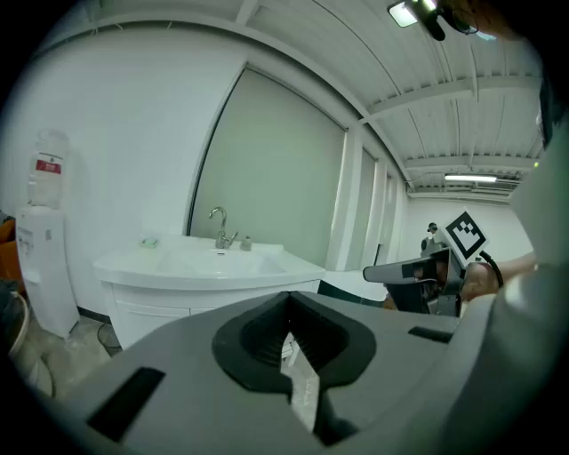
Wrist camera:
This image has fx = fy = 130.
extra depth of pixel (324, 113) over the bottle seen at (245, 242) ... 23 in
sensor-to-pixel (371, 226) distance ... 89 in
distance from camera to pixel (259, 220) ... 47 in
